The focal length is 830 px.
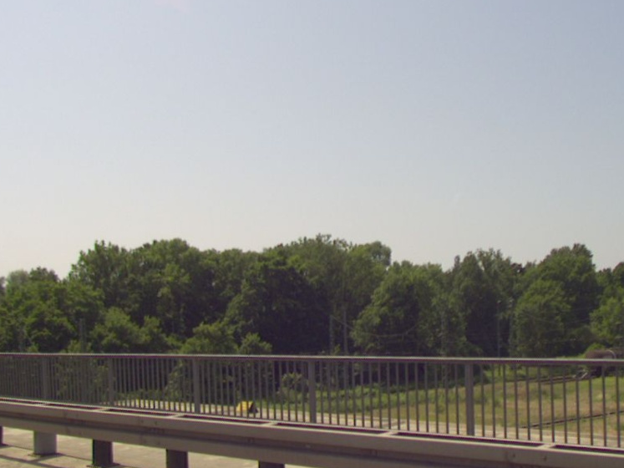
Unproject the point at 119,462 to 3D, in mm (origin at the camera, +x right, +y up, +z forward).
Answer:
(-2217, -2533, 9301)

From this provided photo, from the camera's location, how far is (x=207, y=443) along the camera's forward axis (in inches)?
285

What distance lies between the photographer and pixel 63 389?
49.5 feet

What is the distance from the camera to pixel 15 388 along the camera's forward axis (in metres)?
16.1

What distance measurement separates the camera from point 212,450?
7.21 m

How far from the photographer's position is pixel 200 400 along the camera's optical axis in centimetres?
1186

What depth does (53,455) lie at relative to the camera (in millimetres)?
9908

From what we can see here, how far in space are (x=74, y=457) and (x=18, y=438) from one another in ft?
8.05

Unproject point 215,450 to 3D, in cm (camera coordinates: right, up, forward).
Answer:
(-85, -184, 717)

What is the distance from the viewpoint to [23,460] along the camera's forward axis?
9841 mm

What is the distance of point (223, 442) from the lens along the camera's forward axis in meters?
7.15

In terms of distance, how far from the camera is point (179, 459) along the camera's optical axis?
9.29 metres

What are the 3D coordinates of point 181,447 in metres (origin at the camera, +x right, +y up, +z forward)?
(-1.21, -1.90, 7.50)
